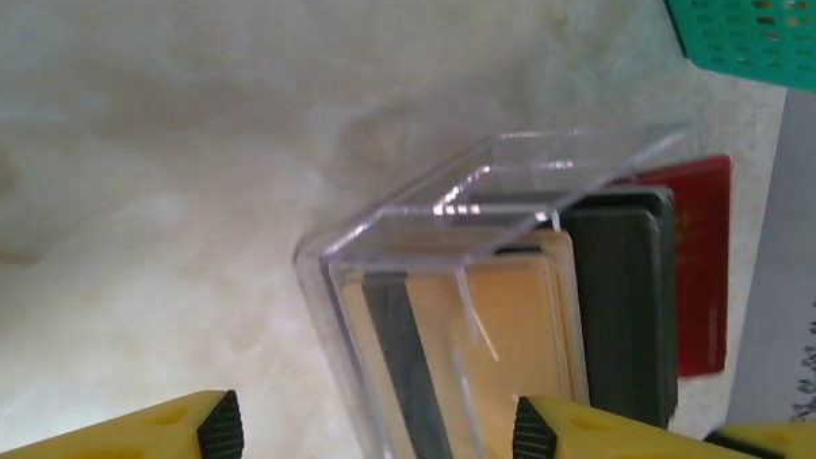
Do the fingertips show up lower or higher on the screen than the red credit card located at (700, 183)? Lower.
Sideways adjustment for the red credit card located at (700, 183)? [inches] 4.0 in to the right.
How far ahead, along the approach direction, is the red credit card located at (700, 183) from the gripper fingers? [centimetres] Around 8.6 cm.
